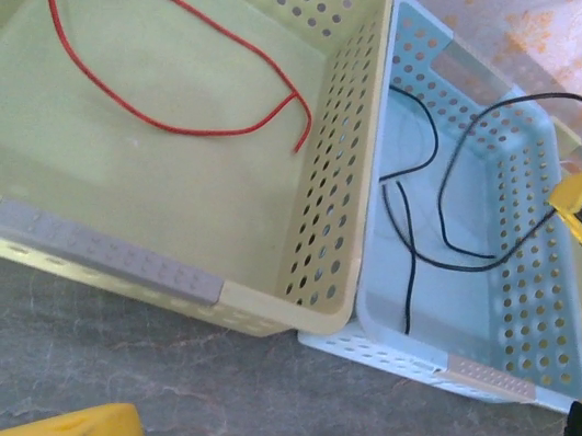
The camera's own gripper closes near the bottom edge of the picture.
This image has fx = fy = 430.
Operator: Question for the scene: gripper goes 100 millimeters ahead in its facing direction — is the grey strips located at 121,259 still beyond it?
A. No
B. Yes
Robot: A.
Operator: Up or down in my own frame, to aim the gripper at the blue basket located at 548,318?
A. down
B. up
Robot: A.
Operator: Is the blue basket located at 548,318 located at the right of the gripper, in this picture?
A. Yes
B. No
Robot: A.
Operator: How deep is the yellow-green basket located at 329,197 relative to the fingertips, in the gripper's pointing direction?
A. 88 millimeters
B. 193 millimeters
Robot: B.
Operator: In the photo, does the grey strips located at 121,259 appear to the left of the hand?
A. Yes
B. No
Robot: A.
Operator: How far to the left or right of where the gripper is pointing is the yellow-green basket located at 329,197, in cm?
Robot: left by 1.4 centimeters
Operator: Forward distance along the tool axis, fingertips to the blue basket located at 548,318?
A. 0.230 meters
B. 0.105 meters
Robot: A.
